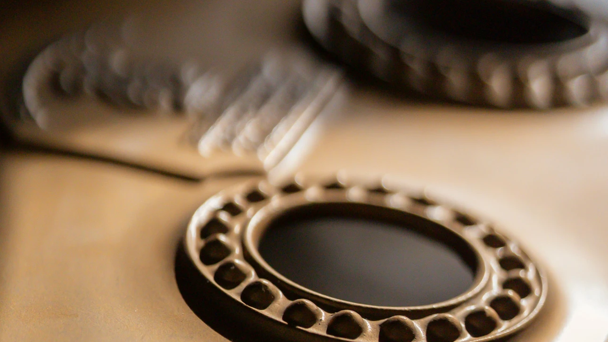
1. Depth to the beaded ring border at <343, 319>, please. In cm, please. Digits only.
40.5
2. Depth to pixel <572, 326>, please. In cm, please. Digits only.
41.8
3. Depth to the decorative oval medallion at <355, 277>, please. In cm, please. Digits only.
42.6
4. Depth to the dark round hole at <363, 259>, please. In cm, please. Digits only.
43.2
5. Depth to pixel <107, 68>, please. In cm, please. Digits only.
51.4
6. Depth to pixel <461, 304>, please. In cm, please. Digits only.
41.3
